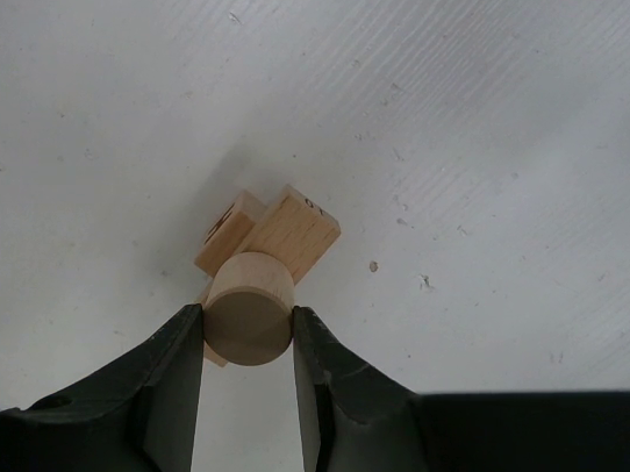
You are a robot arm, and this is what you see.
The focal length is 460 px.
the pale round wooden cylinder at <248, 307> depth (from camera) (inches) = 5.6
